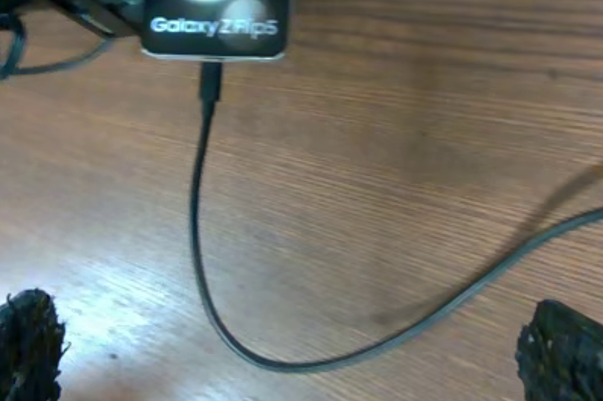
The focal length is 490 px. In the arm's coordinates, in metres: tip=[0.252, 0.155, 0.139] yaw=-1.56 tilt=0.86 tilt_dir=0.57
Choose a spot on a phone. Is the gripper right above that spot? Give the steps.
Phone: pixel (220, 5)
Where the gripper would land: (472, 295)
Offset right in the picture ~ -0.084 m
Offset up in the picture ~ 0.127 m
Picture right, in the arm's axes = (cos(yaw), sin(yaw)) = (cos(-1.56), sin(-1.56)) = (0.011, -1.000)
Picture up, in the arm's axes = (-sin(yaw), cos(yaw)) = (1.000, 0.011)
Move = offset right * picture right + offset up * picture up = -0.084 * (0.011, -1.000) + 0.127 * (1.000, 0.011) = (0.126, 0.085) m
Target = tip + move = (0.252, 0.155) + (0.126, 0.085) = (0.378, 0.240) m
Length of the move = sqrt(0.126**2 + 0.085**2) = 0.152 m
Lined up (within 0.02 m)? 0.152 >= 0.02, so no
